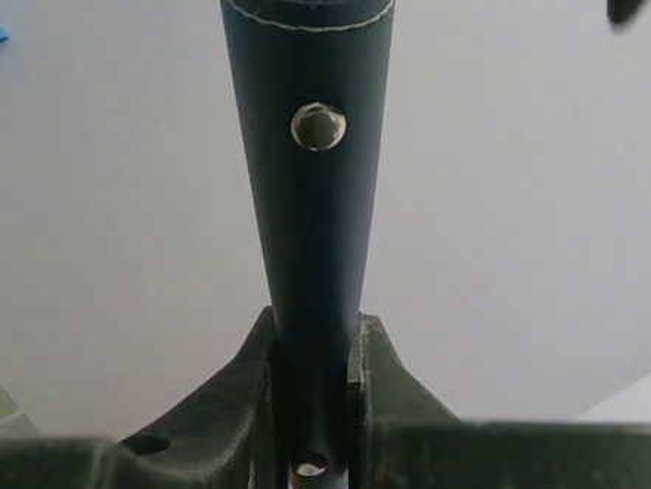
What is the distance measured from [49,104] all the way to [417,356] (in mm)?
488

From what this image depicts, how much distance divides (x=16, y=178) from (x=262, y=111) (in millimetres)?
659

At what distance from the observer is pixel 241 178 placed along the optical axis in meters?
0.707

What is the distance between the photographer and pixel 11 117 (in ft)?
2.128

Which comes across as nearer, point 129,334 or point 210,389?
point 210,389

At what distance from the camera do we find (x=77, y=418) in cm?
74.0

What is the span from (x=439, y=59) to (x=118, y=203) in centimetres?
37.1

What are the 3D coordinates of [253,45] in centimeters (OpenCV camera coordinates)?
(-0.8, -2.3, 7.6)

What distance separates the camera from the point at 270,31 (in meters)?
0.073

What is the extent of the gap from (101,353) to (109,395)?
0.170ft

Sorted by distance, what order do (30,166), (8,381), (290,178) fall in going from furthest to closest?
(8,381)
(30,166)
(290,178)

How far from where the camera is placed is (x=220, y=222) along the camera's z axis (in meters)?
0.715

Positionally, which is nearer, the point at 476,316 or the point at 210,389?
the point at 210,389

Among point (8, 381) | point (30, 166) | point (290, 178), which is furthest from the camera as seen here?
point (8, 381)

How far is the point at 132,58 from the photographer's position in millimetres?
656

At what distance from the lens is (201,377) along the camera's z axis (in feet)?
2.481

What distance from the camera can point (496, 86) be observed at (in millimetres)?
689

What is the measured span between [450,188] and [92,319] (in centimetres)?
42.3

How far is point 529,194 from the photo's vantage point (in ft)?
2.402

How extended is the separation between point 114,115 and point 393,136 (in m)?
0.290

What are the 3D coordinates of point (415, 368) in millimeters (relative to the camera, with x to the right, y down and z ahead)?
(109, 149, 769)

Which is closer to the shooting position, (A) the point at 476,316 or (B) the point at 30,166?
(B) the point at 30,166

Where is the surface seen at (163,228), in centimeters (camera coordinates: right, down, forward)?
(-17.6, -1.8, 70.3)
